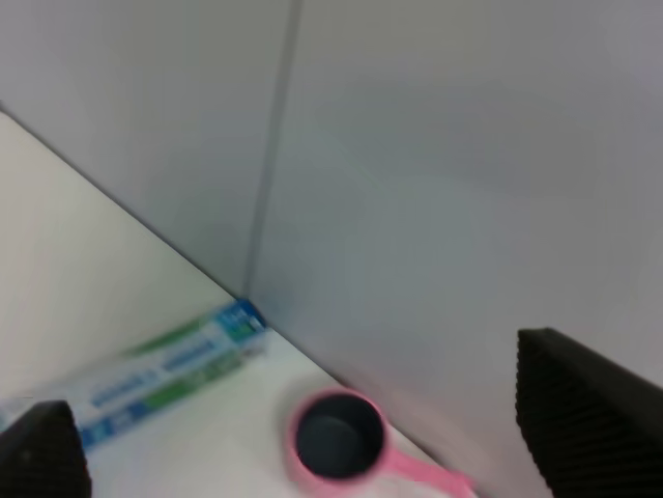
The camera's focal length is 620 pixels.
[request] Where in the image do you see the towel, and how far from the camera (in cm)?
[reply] I don't see any towel in this image.
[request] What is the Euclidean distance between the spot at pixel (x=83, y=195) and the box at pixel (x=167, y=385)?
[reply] I'd say 26.0 cm.
